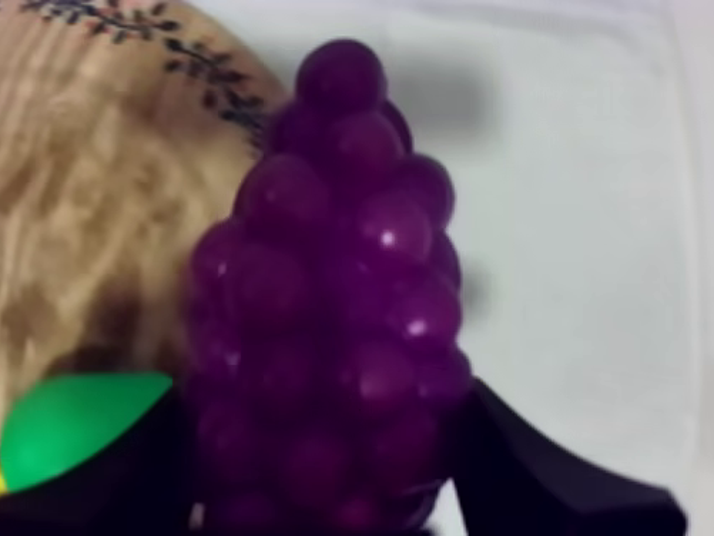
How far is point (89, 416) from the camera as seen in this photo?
16.9 centimetres

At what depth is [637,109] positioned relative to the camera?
0.280 metres

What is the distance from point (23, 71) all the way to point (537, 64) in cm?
24.6

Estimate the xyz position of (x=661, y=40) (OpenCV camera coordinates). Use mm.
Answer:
(189, -141, 285)

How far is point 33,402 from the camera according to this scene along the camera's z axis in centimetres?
17.0

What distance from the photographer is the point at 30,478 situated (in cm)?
15.9

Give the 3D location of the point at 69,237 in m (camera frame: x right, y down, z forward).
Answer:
(-0.120, -0.013, 0.210)

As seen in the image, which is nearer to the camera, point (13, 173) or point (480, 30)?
point (13, 173)

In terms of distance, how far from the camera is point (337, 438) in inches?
3.83

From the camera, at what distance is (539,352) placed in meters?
0.270

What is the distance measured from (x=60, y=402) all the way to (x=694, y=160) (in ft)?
1.168

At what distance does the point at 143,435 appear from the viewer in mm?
93

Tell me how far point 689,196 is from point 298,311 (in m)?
0.295

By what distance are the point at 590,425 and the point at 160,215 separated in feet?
0.810

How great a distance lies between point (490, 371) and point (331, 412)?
181mm

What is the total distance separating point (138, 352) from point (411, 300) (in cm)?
15.8

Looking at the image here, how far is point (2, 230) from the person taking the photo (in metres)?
0.202

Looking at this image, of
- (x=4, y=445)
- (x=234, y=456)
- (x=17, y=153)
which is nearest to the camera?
(x=234, y=456)

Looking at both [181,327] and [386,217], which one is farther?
[181,327]

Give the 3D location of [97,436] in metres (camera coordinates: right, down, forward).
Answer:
(-0.088, 0.057, 0.167)

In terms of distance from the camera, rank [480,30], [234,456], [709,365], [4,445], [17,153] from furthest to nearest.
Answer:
1. [709,365]
2. [480,30]
3. [17,153]
4. [4,445]
5. [234,456]

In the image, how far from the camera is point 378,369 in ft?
0.321
